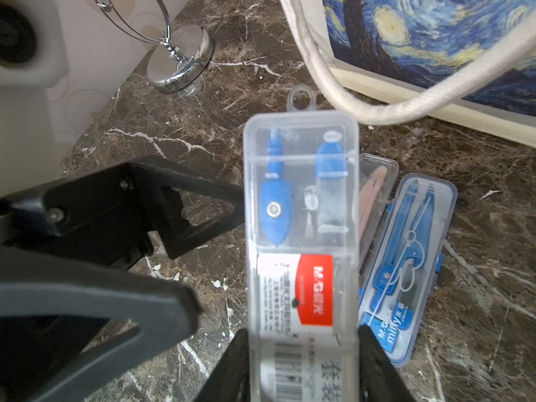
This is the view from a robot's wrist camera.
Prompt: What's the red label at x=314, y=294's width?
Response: 0.013 m

